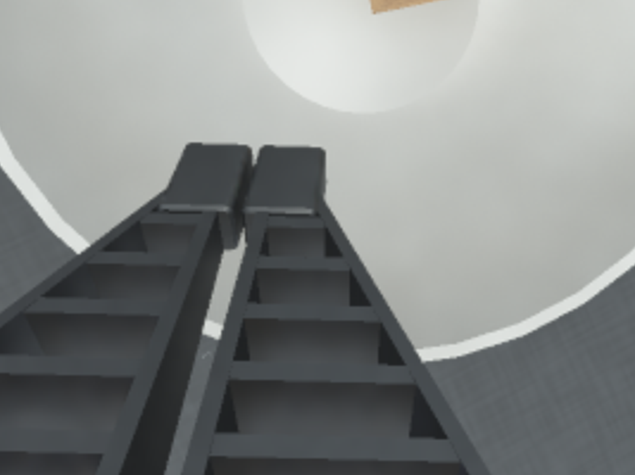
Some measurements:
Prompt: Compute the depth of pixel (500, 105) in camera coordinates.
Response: It's roughly 0.166 meters from the lens.

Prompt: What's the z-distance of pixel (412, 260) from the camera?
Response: Estimated at 0.156 meters.

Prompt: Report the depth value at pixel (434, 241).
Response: Roughly 0.159 meters.

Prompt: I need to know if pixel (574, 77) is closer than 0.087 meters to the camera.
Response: no

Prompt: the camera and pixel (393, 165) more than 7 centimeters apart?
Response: yes

